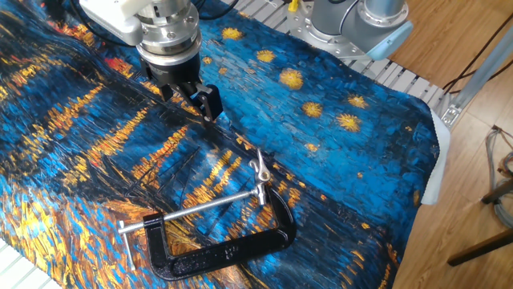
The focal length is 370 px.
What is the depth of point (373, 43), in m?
0.872
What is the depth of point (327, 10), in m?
0.928
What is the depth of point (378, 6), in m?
0.791
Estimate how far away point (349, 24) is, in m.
0.900
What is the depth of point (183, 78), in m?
0.526
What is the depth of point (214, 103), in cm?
56.1
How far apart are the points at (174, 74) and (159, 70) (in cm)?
2.1
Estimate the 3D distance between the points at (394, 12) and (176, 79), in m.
0.530
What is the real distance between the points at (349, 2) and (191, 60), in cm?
54.4
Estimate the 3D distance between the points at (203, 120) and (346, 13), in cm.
50.5
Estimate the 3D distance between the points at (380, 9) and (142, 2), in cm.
56.2
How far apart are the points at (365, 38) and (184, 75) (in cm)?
52.7
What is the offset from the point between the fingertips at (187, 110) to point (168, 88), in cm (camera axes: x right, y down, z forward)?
-3.1, -3.7, -0.4
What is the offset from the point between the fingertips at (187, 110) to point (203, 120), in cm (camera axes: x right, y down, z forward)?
3.4, 2.0, -4.1
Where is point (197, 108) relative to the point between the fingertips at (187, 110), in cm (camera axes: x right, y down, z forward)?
2.9, 0.3, -6.5
